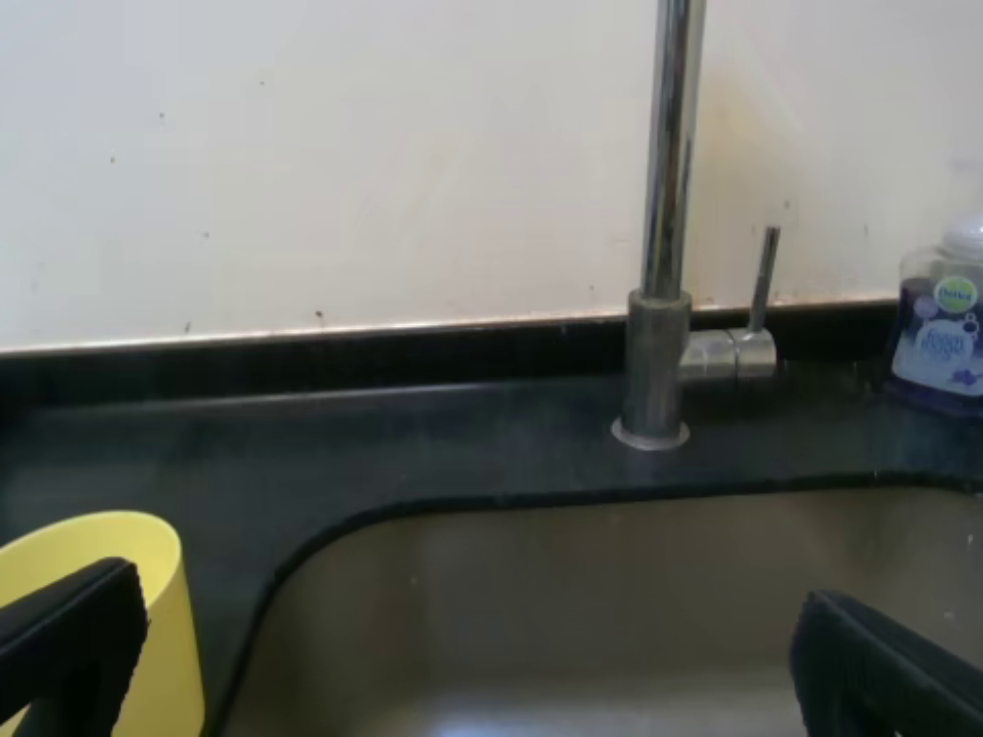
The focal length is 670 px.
[request] If this photo were turned upside down, which would then appear lower in it: the yellow cup at (173, 652) or the faucet at (664, 226)?
[reply] The faucet.
[request] Does dragging the soap bottle at (973, 308) leftward take it away from the middle of the image?
[reply] No.
[request] If the camera focused exactly on the faucet at (664, 226), would the yellow cup at (173, 652) be blurred because it lies behind the focus or in front of the focus?
[reply] In front of the focus.
[request] If the wrist camera were remounted upside down, on which side of the gripper would the faucet at (664, 226) show up in its photos, right or left?
[reply] Left.
[request] Suppose the planner mirrors the frame horizontally. Which side, right or left, holds the soap bottle at (973, 308)?
[reply] Left.
[request] Printing this photo line by line beginning at the top, would the faucet at (664, 226) start printing later than the yellow cup at (173, 652)?
[reply] No.
